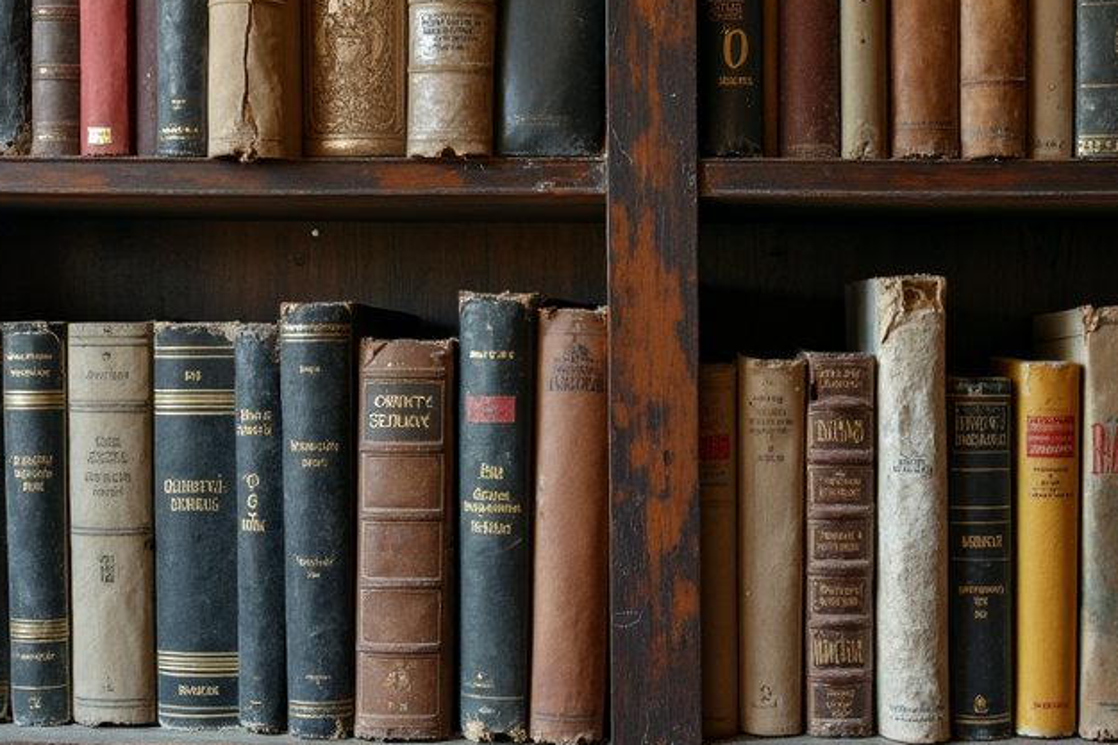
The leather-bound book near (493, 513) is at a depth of 78.8 cm.
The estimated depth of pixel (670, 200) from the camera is 76.7 cm.
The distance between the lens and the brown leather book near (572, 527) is 78.7 cm.
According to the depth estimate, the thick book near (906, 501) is 78.7 cm from the camera.
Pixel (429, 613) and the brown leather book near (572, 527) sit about 8.7 cm from each other.
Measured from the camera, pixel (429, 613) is 79.4 cm away.
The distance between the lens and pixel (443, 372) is 79.1 cm.
